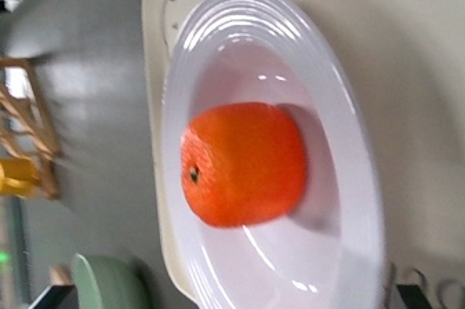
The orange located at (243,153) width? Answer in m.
0.068 m

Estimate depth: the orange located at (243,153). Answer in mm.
272 mm

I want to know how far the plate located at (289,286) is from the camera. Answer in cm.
32.5 cm

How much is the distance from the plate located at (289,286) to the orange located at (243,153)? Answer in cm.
10.3 cm

